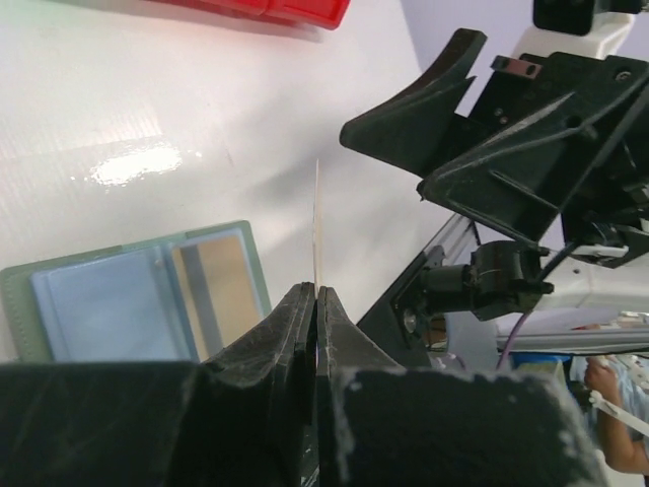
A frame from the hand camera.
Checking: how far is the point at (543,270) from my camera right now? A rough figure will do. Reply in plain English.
Somewhere near 43 cm.
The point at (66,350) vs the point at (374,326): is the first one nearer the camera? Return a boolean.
True
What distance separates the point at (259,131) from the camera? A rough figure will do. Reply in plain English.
Approximately 33 cm.
